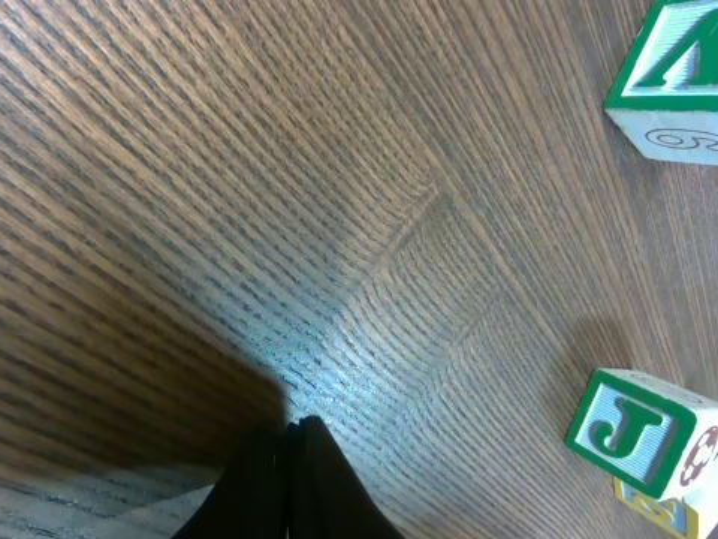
<question>How far are the fingers' ends from the pale figure cube at (684, 102) (meters)? A rough figure will do.</question>
<answer>0.11 m.</answer>
<question>From the fingertips, how far forward (along the gripper axis) is the green-J cube at (648, 428) (meters)? A rough figure will do.</question>
<answer>Roughly 0.04 m.</answer>
<question>How big is the sideways gap from the hand to the green-J cube at (648, 428), and which way (meters)? A rough figure will do.</question>
<answer>0.11 m right.</answer>
